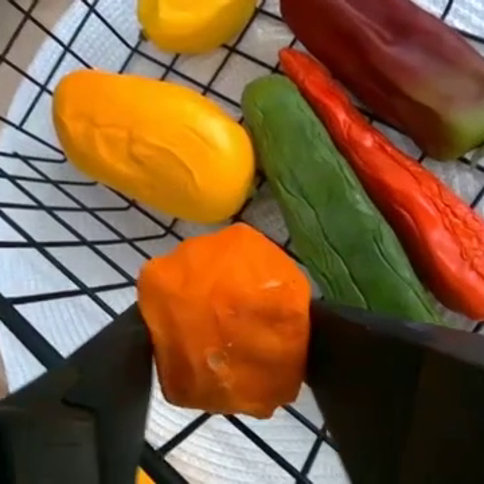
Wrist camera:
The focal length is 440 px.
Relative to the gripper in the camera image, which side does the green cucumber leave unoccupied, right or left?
Left.
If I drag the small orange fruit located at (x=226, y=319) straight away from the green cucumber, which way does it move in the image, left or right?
Left.
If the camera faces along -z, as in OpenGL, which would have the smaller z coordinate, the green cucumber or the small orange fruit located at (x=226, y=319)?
The green cucumber.
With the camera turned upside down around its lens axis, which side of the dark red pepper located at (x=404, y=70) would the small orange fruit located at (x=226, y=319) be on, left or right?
Right.
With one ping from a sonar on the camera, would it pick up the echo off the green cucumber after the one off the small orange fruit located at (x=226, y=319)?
Yes.
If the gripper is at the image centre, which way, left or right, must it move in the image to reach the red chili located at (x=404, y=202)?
Right.
